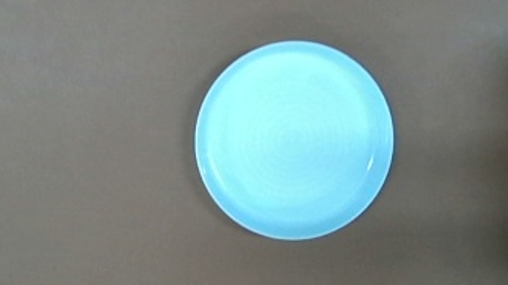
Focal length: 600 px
Give me the width of the light blue plate near column 294, row 140, please.
Roughly 184 millimetres

Please report the distance between the lens and the light blue plate near column 294, row 140.
Roughly 568 millimetres

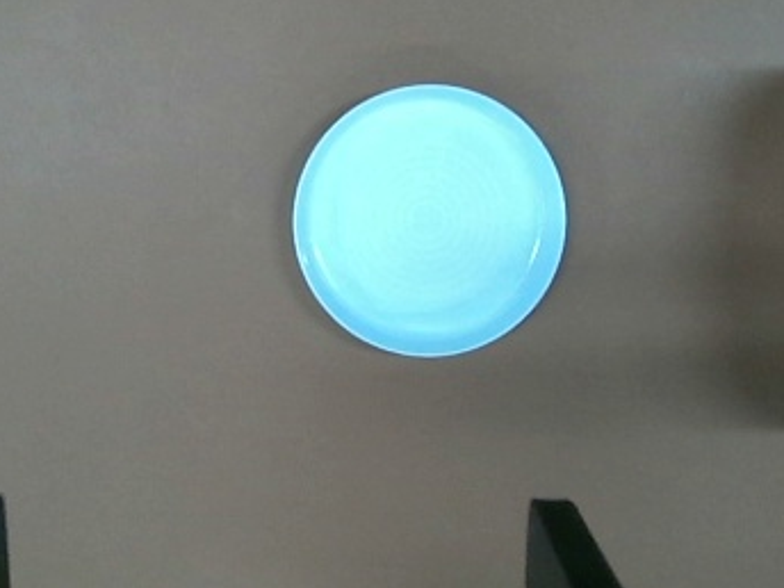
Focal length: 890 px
Please report the distance between the lens and the light blue plate near column 429, row 199.
Roughly 615 millimetres

